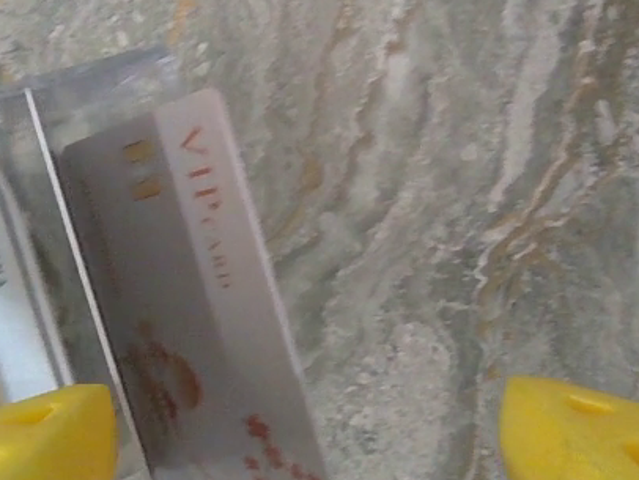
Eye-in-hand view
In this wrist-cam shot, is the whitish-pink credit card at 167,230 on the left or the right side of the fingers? Left
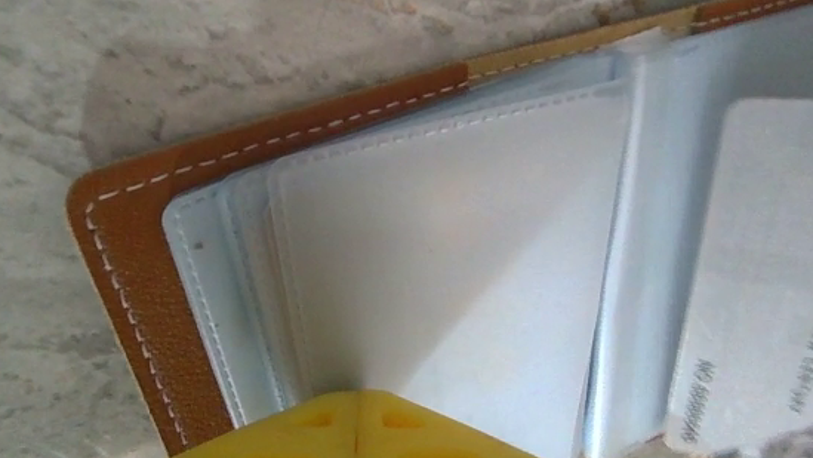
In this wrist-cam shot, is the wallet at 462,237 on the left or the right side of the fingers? Right
